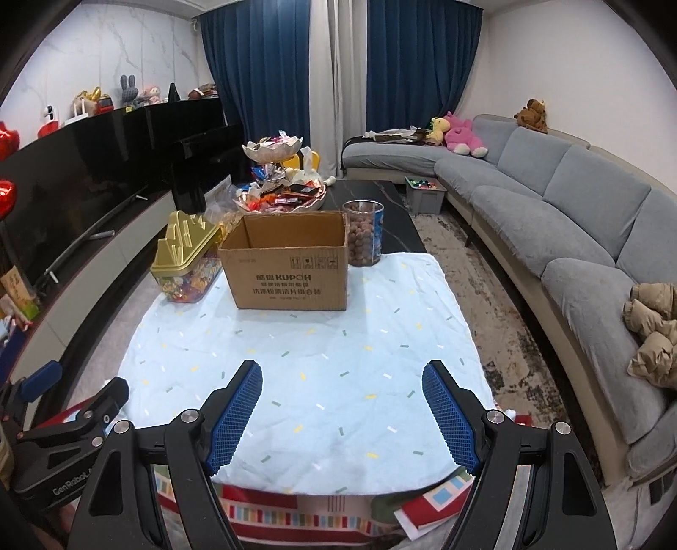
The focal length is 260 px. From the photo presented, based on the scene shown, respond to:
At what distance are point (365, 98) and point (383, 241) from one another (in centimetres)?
233.8

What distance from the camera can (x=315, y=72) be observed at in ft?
6.20

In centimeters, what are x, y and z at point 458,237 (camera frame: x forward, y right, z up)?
(154.8, 74.7, 34.7)

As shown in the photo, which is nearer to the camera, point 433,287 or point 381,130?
point 433,287

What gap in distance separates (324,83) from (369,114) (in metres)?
0.58

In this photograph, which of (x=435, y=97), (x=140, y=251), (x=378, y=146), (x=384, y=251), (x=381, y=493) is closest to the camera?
(x=381, y=493)

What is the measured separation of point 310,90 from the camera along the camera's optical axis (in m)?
2.02

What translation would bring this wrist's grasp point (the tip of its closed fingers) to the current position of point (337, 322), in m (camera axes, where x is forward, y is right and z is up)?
(0.364, -0.011, -0.022)

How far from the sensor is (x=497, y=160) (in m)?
1.72

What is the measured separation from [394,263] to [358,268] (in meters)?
0.09

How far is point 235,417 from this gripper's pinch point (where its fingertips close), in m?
0.06

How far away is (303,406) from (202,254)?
411 millimetres

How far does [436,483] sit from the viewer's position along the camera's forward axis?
0.26 metres

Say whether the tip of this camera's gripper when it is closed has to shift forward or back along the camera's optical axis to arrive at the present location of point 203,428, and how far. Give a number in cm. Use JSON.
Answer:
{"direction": "back", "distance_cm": 5.9}

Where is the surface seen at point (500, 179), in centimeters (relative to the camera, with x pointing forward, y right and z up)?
(136.7, 103.2, 73.0)

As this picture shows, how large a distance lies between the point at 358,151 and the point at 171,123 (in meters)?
1.59

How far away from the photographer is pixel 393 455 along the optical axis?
0.30 metres

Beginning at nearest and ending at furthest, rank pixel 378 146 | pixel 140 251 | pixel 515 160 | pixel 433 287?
1. pixel 433 287
2. pixel 140 251
3. pixel 515 160
4. pixel 378 146

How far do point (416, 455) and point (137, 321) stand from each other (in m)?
1.37

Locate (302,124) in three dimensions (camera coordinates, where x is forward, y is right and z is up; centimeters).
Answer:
(224.9, -40.8, 170.4)

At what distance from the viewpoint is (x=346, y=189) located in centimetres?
108.8

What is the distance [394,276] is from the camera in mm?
594

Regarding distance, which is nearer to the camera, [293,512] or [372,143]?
[293,512]

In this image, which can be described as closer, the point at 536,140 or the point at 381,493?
the point at 381,493

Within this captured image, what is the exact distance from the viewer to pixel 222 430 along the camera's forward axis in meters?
0.07

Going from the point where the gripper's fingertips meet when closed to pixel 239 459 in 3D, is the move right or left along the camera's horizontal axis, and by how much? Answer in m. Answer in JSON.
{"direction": "left", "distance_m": 0.144}

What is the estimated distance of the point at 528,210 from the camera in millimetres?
916
